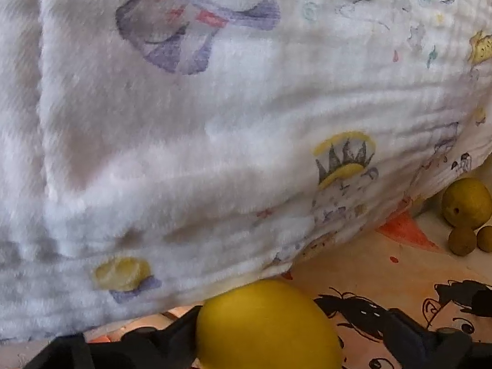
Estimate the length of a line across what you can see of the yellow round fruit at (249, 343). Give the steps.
Actual span ~ 5.2 cm
Opposite edges: (196, 343), (339, 343)
Span in the image = 339 - 196 = 143 px
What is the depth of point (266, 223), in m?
0.103
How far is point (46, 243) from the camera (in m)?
0.059
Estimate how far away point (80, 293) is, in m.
0.074
